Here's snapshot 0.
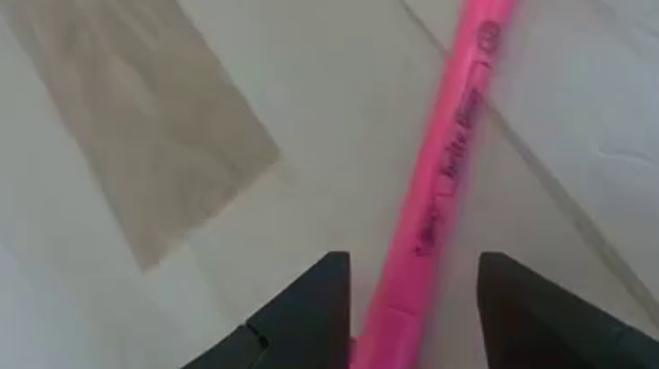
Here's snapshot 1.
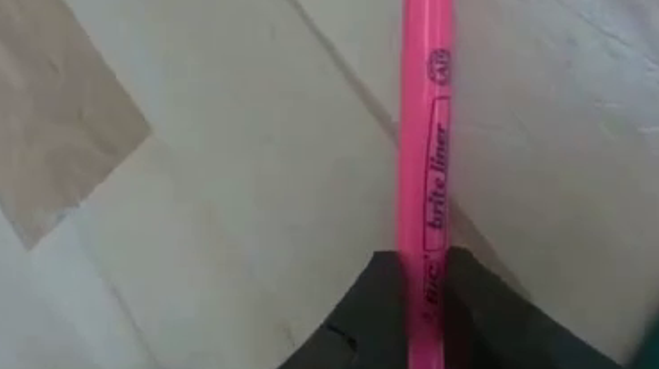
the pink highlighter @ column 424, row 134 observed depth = 95 millimeters
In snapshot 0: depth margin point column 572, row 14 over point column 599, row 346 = 48 millimeters
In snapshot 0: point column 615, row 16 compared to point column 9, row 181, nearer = point column 615, row 16
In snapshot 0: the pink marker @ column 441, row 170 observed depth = 118 millimeters
